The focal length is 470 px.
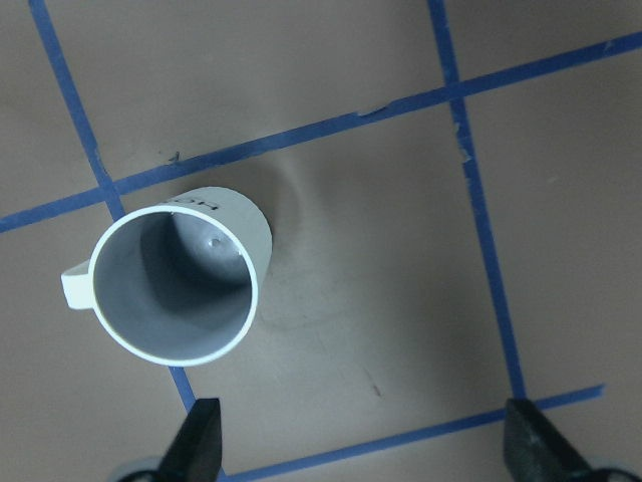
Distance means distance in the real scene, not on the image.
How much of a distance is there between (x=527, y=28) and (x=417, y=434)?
11.40 inches

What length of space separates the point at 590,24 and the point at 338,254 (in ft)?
0.70

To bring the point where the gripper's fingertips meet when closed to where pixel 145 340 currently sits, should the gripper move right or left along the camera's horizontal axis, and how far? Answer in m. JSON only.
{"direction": "left", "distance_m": 0.105}

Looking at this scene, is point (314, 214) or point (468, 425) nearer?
point (314, 214)

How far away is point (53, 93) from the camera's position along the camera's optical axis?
295 mm

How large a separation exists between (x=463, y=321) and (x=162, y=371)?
0.728ft

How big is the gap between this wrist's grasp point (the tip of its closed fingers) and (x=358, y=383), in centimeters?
18.8

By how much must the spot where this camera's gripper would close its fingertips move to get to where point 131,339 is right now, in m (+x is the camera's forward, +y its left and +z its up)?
(0.075, 0.109, 0.008)

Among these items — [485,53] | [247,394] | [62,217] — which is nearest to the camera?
[485,53]

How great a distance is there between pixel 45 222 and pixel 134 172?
7.2cm

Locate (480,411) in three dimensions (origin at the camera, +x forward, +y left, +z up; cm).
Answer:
(34.7, -11.8, -12.6)

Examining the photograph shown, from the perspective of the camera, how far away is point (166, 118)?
299 mm

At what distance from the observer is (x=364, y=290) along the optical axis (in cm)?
32.6

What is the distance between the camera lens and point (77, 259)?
321 millimetres

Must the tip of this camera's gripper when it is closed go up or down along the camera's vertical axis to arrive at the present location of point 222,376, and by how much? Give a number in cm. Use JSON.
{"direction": "down", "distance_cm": 4.0}

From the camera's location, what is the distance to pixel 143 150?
0.996 ft

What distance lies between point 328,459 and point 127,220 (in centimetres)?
24.4

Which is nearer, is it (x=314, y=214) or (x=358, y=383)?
(x=314, y=214)

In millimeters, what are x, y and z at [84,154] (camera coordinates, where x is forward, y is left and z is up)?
(304, 156, 58)

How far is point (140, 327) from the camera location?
0.25m

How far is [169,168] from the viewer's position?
0.31m

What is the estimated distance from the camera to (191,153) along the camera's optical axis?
304mm

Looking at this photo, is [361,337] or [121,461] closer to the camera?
[361,337]

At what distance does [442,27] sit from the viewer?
0.29 m

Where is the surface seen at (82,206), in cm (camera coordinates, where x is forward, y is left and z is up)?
(31.2, 16.2, 2.5)

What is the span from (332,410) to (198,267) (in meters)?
0.14

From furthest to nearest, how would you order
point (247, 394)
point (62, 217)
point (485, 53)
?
point (247, 394) > point (62, 217) > point (485, 53)
